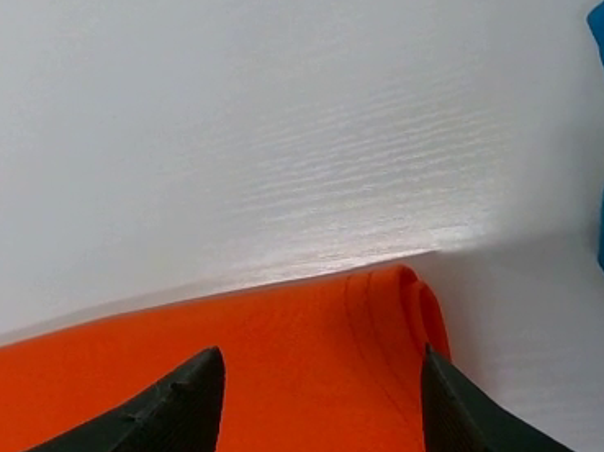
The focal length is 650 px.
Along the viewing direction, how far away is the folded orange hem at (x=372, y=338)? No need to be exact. 7 inches
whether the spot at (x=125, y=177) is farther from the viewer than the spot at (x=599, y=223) yes
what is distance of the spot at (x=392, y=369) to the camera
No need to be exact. 7 inches
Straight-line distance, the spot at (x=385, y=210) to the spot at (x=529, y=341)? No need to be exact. 2 inches
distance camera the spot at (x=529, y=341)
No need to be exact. 7 inches
